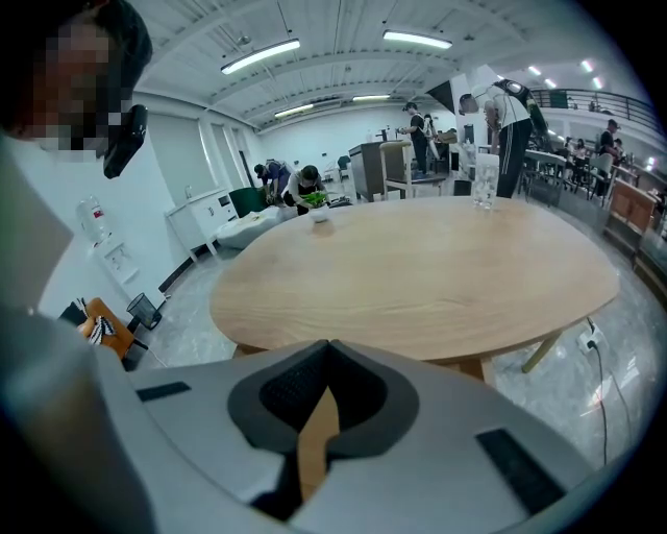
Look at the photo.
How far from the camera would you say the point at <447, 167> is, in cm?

362 cm

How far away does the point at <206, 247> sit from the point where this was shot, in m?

2.22 m

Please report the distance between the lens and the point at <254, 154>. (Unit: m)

3.97 m

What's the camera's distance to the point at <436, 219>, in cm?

32 cm

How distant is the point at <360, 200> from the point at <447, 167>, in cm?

373 cm

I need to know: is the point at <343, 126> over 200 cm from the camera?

yep

